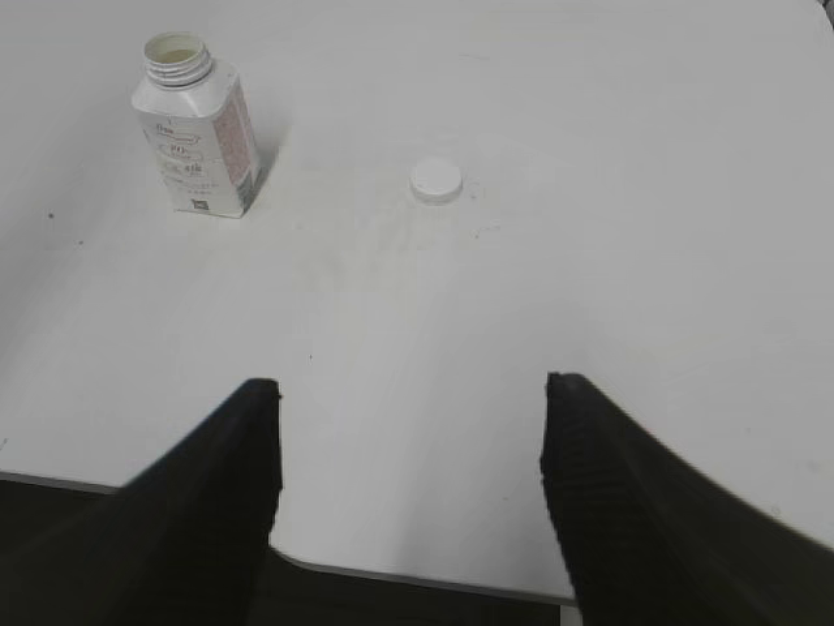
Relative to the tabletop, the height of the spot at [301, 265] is zero centimetres.
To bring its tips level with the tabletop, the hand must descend twenty-three centimetres.
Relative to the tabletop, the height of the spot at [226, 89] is nine centimetres.
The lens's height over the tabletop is thirty-four centimetres.
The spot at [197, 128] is eight centimetres above the tabletop.
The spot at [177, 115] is nine centimetres above the tabletop.
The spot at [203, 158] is six centimetres above the tabletop.
